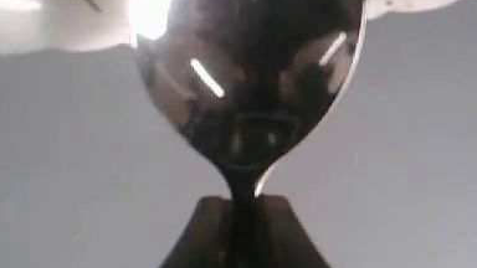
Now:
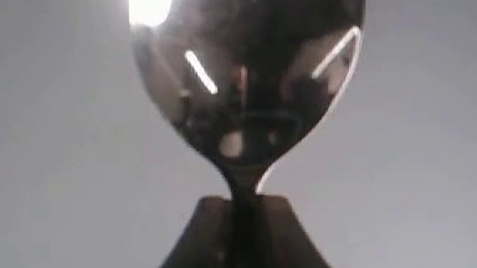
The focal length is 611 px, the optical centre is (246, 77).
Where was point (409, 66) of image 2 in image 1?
[472, 57]
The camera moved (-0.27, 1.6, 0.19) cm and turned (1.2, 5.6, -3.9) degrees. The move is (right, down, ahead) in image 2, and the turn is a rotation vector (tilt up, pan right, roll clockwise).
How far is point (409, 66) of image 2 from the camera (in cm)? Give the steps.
Same point in image 1: (472, 57)
Lens distortion: small
Corrected for the turn = (472, 57) rotated by (-1.2, -5.6, 3.9) degrees = (407, 83)
Parallax in y = 83 − 66 = 17 px
Pixels from centre = 83 − 77 = 6 px
Depth = (focal length × move down − pixels from centre × move ahead) / parallax = (611 × 1.6 − 6 × 0.19) / 17 = (977.6 − 1.14) / 17 = 976.46 / 17 = 57.4 cm
